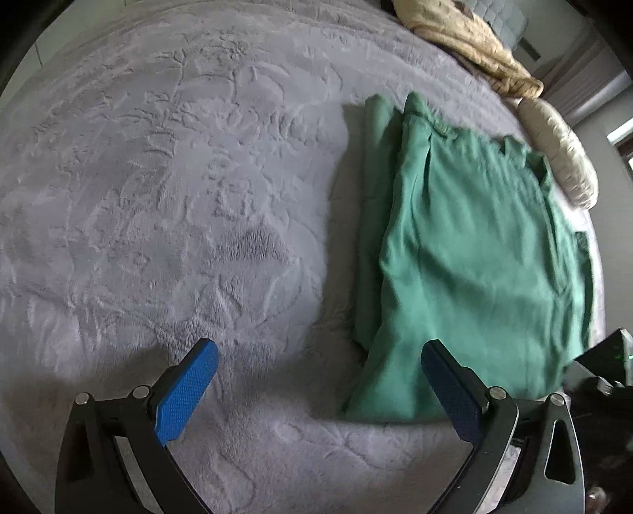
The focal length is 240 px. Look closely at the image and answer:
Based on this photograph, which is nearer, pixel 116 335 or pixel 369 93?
pixel 116 335

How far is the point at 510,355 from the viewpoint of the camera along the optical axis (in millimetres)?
158

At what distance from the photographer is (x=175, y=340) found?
0.105m

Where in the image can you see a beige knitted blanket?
(470, 43)

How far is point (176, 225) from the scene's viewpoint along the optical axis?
0.380 feet

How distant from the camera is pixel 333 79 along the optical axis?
188 mm

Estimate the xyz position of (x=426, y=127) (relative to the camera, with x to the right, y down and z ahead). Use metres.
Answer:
(0.105, -0.132, 0.186)

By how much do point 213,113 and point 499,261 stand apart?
26.8 centimetres

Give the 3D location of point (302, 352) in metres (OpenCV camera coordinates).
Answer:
(-0.007, 0.045, 0.123)

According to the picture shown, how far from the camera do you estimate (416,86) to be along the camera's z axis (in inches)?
9.29

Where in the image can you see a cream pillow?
(561, 154)

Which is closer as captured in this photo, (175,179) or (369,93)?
(175,179)

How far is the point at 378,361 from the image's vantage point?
0.408 feet

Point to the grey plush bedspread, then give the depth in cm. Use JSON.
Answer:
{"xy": [158, 197], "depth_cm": 11.5}

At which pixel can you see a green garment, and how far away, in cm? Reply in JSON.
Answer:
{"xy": [470, 257], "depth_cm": 16.6}

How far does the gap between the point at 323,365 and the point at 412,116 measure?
0.718 ft

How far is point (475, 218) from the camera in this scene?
0.591 ft

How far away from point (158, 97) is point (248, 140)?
0.095 metres

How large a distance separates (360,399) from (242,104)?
0.689 feet

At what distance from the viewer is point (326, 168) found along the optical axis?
0.515 feet

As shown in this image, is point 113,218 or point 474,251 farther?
point 474,251
